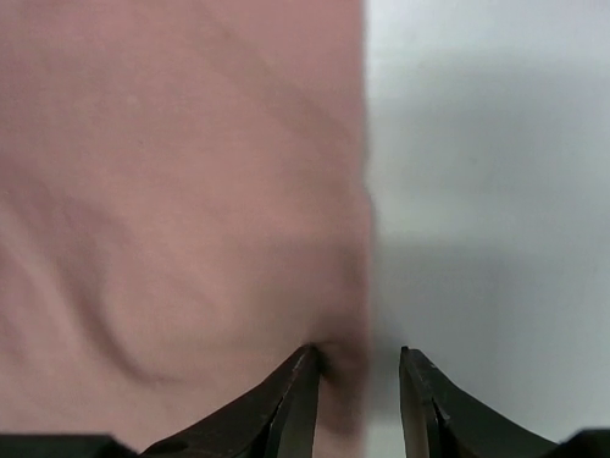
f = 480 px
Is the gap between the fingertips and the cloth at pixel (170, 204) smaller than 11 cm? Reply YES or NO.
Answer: YES
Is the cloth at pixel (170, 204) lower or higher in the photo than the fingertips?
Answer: higher
